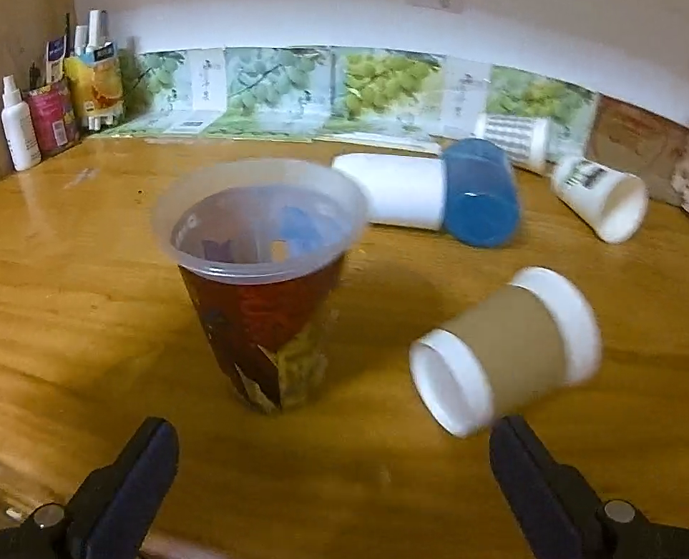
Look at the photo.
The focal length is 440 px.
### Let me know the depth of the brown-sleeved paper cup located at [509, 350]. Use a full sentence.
Relative to the camera, the brown-sleeved paper cup located at [509, 350] sits at a depth of 198 millimetres.

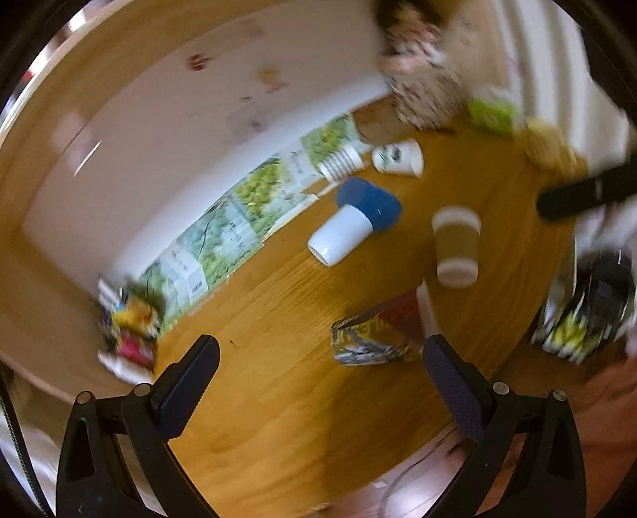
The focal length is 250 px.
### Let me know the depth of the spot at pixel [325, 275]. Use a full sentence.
Relative to the camera, the spot at pixel [325, 275] sits at a depth of 374 millimetres.

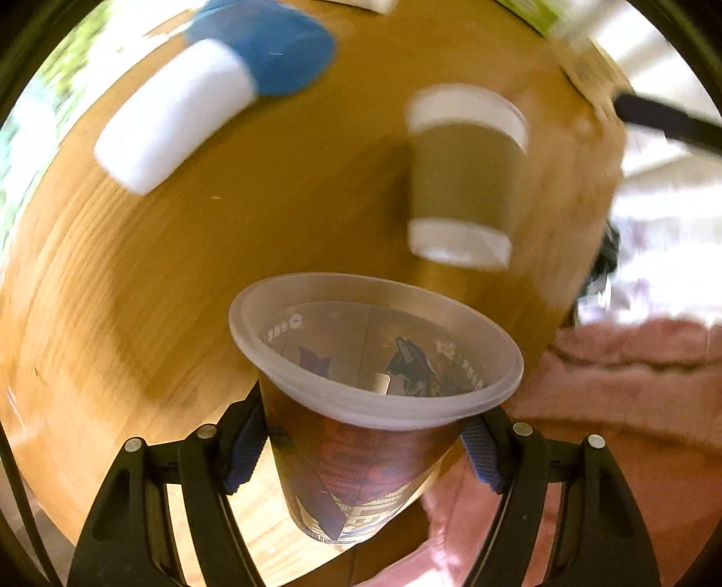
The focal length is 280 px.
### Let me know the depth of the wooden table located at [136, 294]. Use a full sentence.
Relative to the camera, the wooden table located at [136, 294] sits at a depth of 132 millimetres.

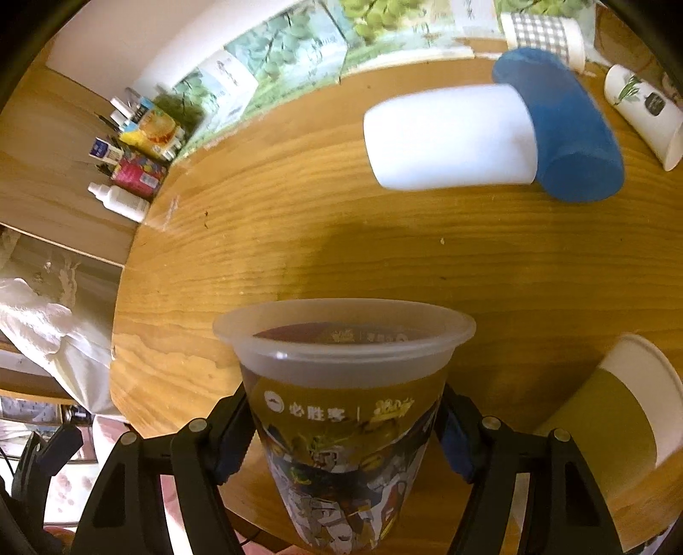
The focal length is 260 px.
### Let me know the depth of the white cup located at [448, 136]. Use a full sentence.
Relative to the camera, the white cup located at [448, 136] sits at a depth of 102 millimetres.

